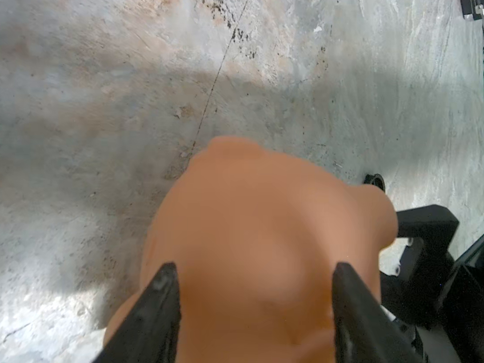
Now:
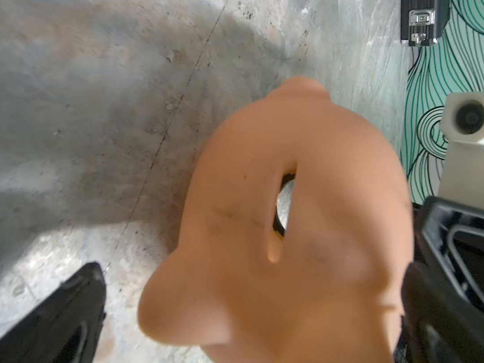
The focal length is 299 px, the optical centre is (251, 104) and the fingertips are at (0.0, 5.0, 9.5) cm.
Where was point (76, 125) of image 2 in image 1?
[106, 186]
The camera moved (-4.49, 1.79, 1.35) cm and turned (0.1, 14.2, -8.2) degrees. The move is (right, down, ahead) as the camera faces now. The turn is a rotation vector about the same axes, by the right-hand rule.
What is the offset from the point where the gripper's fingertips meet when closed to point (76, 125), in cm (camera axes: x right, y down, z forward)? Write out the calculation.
Match in image 1: (106, 186)
Lens distortion: small
Without the rotation = (106, 186) rotated by (-0.1, -14.2, 8.2) degrees = (-14, 170)
Parallax in x = -14 - 76 = -90 px
Pixels from centre = -14 - 251 = -265 px
Depth = (focal length · move right - pixels from centre · move ahead) / parallax = (299 · (-4.49) - (-265) · 1.35) / (-90) = (-1342.51 - (-357.75)) / (-90) = -984.76 / (-90) = 10.9 cm
Right of the camera = (x - centre x) · depth / focal length = (76 - 251) · 10.9 / 299 = -6.4 cm
Down from the camera = (y - centre y) · depth / focal length = (125 - 104) · 10.9 / 299 = 0.8 cm
From the fingertips = (right, down, depth) - fingertips = (-6.4, 0.8, 10.9) - (0.0, 5.0, 9.5) = (-6.4, -4.2, 1.4) cm
Between the fingers? no
